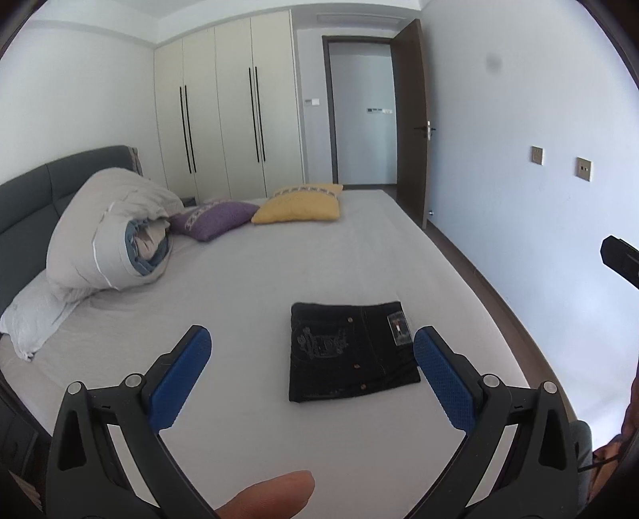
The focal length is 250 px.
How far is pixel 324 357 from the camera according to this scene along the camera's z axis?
455 mm

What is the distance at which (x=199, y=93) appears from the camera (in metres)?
1.82

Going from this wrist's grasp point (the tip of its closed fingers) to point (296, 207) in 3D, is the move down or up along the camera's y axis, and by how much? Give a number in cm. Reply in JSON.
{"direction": "up", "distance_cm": 28.2}

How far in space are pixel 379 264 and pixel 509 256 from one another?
1.03 m

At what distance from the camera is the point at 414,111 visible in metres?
1.98

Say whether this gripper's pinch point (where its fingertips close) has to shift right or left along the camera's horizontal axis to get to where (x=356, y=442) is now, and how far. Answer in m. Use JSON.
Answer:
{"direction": "right", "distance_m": 0.068}

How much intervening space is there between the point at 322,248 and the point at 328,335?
18.43 inches

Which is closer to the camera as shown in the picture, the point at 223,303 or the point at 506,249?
the point at 223,303

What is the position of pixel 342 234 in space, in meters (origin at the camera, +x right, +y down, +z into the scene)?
(0.114, -0.111, 1.022)

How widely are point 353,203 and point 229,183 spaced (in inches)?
57.59

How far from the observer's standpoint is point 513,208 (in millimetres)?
1072

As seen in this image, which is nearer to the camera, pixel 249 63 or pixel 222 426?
pixel 222 426

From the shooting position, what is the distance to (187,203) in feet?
6.96

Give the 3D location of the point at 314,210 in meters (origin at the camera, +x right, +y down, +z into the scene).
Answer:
(-0.004, -0.231, 1.118)

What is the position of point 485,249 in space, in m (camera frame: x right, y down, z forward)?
(1.178, -0.077, 1.417)

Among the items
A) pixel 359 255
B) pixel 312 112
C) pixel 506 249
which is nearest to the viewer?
pixel 359 255

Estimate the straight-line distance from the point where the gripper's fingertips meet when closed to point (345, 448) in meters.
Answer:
0.33

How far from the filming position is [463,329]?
0.50 metres

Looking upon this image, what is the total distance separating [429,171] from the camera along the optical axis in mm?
2051

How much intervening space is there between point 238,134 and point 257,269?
1828 mm

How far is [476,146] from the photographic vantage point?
4.328 feet

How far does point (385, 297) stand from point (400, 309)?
0.11 meters

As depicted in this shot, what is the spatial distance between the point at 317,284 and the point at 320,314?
0.578ft

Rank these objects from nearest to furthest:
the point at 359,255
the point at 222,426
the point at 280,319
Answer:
the point at 222,426, the point at 280,319, the point at 359,255

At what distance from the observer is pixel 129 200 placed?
0.76 metres

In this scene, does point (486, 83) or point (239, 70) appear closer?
point (486, 83)

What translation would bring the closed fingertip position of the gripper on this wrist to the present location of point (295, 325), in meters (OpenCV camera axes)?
(-0.043, 0.107, 0.401)
